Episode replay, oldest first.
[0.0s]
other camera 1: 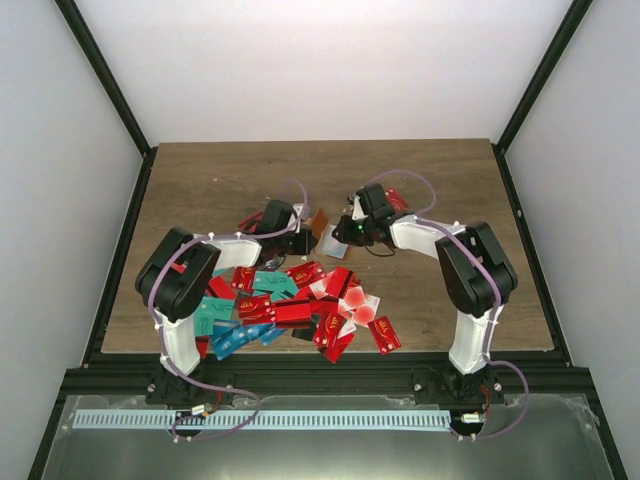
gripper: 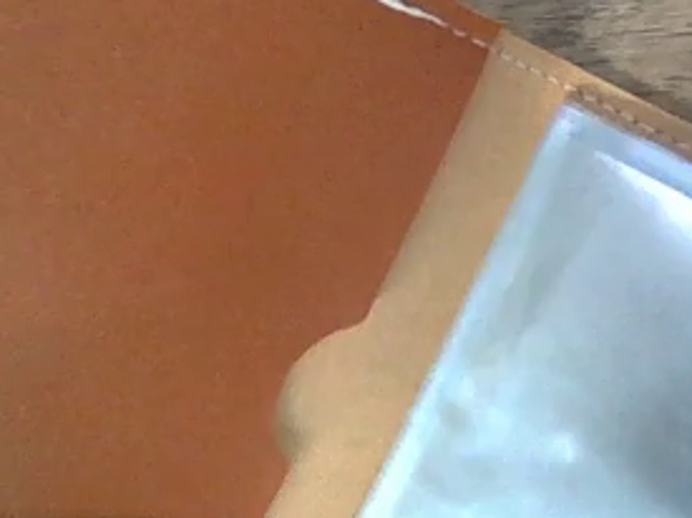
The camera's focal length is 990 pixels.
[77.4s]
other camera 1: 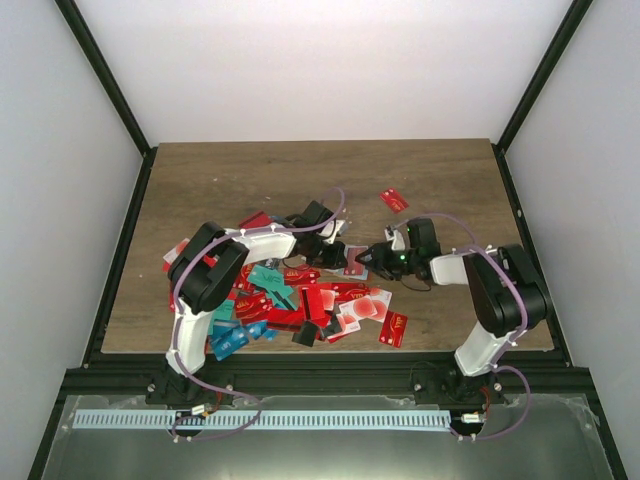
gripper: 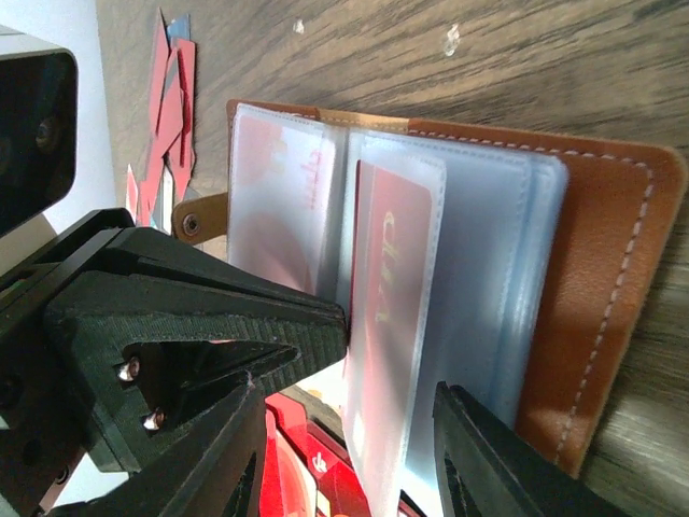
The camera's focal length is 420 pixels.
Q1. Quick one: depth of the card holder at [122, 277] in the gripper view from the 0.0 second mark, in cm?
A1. Estimated at 11.3 cm.

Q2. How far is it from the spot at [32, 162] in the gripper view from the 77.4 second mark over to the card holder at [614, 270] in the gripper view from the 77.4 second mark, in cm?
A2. ~12.8 cm

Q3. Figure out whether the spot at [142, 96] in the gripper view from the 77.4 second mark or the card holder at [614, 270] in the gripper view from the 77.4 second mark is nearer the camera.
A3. The card holder at [614, 270] in the gripper view from the 77.4 second mark is closer to the camera.

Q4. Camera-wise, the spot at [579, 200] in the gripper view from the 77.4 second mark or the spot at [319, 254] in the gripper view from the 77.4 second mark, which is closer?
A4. The spot at [579, 200] in the gripper view from the 77.4 second mark is in front.

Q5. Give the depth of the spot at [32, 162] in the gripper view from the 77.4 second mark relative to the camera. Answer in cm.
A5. Its depth is about 10.1 cm.

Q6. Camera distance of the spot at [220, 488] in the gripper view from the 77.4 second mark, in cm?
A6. Depth: 6.8 cm.

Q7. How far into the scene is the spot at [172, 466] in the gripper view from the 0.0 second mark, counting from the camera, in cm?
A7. About 12.8 cm.

